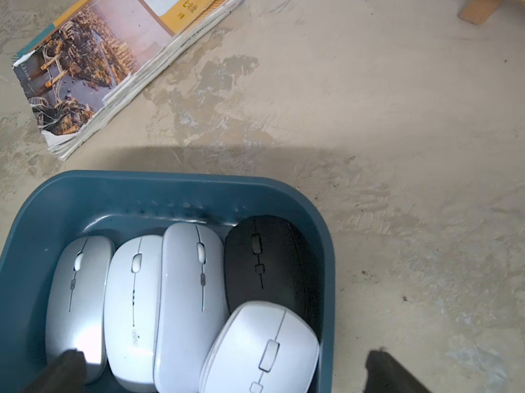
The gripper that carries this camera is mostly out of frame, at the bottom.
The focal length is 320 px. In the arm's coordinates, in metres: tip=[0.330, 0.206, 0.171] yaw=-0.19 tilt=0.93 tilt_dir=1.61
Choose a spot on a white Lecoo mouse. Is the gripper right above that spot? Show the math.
White Lecoo mouse: pixel (259, 372)
Going straight down, the gripper lands at: (274, 361)
Offset right in the picture ≈ -0.009 m
Offset up in the picture ≈ -0.005 m
Picture right, in the arm's axes = (cos(yaw), sin(yaw)) = (cos(-0.19), sin(-0.19)) = (0.982, -0.189)
Picture up, in the arm's axes = (-sin(yaw), cos(yaw)) = (0.189, 0.982)
Move = offset right * picture right + offset up * picture up = -0.009 * (0.982, -0.189) + (-0.005) * (0.189, 0.982) = (-0.010, -0.003) m
New position = tip + move = (0.330, 0.206) + (-0.010, -0.003) = (0.320, 0.203) m
Length of the move = sqrt((-0.010)^2 + (-0.003)^2) = 0.010 m
Lined up (within 0.02 m)? 0.010 < 0.02, so yes
